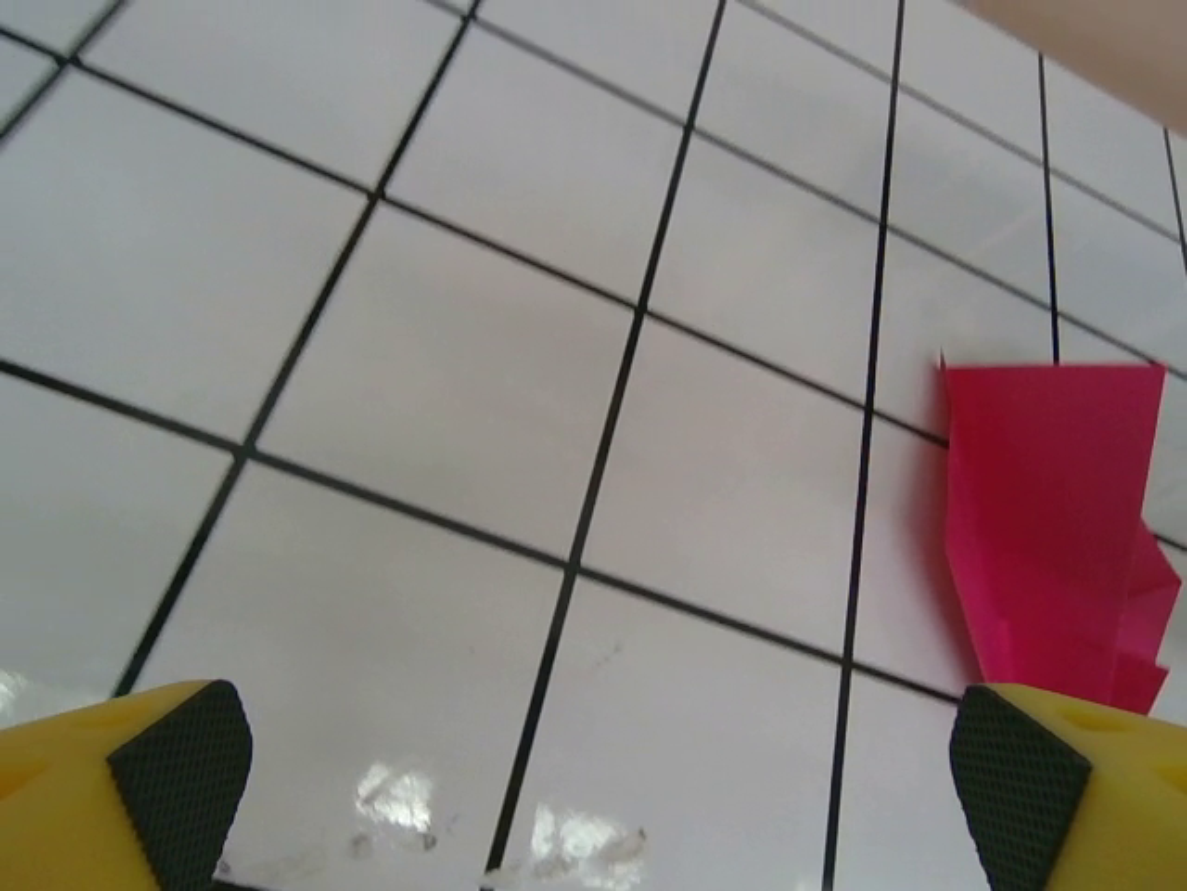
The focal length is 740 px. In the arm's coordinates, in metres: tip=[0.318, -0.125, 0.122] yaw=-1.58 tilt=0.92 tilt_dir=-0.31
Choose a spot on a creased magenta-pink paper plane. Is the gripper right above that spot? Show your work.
Creased magenta-pink paper plane: pixel (1065, 580)
Where the gripper would land: (439, 740)
Gap right in the image ≈ 0.207 m
Gap up in the image ≈ 0.052 m
Image right, in the arm's axes = (cos(yaw), sin(yaw)) = (cos(-1.58), sin(-1.58)) = (-0.009, -1.000)
Image up, in the arm's axes = (-sin(yaw), cos(yaw)) = (1.000, -0.009)
Move = gap right · image right + gap up · image up = 0.207 · (-0.009, -1.000) + 0.052 · (1.000, -0.009) = (0.050, -0.207) m
Target = tip + move = (0.318, -0.125) + (0.050, -0.207) = (0.368, -0.332) m
Length of the move = √(0.050² + (-0.207)²) = 0.213 m
Lined up (within 0.02 m)? 0.213 ≥ 0.02, so no
